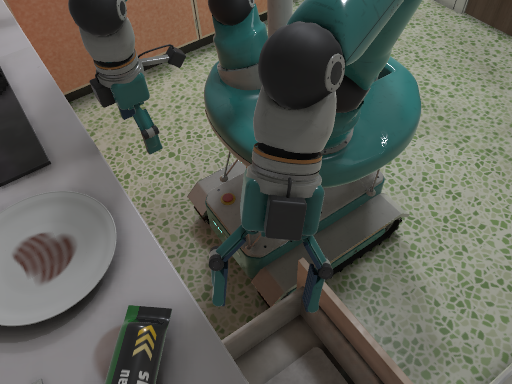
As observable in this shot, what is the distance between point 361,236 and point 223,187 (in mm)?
455

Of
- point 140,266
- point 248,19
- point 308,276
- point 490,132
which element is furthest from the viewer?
point 490,132

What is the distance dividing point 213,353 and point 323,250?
0.853 m

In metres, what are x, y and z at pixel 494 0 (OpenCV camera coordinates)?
(1.182, -0.949, 2.173)

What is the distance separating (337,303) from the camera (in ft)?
3.268

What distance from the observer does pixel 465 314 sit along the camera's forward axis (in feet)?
4.361

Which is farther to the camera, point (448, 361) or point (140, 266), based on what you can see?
point (448, 361)

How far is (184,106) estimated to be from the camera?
1984mm

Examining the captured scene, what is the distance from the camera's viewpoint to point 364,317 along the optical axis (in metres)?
1.338

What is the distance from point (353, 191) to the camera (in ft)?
4.476

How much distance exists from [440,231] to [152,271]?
122.3 centimetres

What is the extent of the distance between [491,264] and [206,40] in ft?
5.455

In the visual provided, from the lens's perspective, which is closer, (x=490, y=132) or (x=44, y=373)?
(x=44, y=373)

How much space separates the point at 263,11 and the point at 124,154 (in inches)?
42.38

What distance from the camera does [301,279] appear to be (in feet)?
3.655

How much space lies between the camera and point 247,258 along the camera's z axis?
1.258 m

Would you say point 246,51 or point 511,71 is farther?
point 511,71

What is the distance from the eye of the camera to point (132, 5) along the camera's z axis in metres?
1.853

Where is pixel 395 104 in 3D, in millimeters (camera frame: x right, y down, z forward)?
(331, -208, 1042)

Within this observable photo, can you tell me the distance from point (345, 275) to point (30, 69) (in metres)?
1.060

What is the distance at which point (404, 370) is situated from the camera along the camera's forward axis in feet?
4.060

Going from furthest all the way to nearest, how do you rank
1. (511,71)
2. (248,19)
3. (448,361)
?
1. (511,71)
2. (448,361)
3. (248,19)

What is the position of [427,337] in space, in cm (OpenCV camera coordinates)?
(50.5, 42.9, 129.2)
